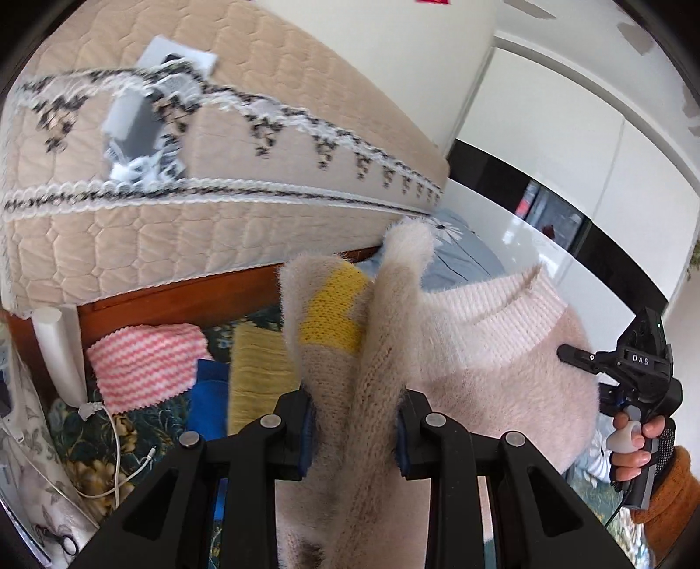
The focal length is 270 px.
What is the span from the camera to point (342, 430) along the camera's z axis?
0.092m

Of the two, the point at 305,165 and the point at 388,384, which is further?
the point at 305,165

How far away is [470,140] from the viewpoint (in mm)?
1439

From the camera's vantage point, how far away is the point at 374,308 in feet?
0.382

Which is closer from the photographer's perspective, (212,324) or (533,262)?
(212,324)

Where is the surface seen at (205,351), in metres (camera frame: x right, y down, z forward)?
(-0.263, 0.094, 0.436)

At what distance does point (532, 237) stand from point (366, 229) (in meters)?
1.291

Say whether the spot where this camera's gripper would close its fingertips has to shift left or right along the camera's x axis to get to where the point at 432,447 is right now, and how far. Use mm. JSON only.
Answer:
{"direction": "right", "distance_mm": 26}

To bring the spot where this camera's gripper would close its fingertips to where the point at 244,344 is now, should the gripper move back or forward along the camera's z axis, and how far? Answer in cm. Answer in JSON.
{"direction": "forward", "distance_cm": 16.0}

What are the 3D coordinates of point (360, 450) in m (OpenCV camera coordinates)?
(0.004, 0.052, 0.083)

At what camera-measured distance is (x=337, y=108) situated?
45.2 cm

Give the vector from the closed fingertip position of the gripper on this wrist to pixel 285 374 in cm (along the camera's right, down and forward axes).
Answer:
(-7.1, 4.8, 15.6)

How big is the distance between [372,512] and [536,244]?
1.839 meters

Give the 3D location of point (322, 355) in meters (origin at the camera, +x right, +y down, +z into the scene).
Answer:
(-0.011, 0.022, 0.106)

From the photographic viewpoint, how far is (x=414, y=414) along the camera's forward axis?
0.085 meters

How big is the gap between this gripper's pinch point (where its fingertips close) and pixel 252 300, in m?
0.508

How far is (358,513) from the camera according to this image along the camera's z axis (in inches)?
2.95

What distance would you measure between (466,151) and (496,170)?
24.1 cm

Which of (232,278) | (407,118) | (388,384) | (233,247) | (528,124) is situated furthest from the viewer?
(528,124)

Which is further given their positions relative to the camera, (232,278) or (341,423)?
(232,278)

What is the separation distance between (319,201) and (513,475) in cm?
56.2

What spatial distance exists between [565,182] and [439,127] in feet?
2.948

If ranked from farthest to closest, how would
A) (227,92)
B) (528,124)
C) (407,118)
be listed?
(528,124)
(407,118)
(227,92)

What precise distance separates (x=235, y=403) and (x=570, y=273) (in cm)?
192.0

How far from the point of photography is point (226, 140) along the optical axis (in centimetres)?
29.3

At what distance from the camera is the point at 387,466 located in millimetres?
82

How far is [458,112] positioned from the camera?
4.452 feet
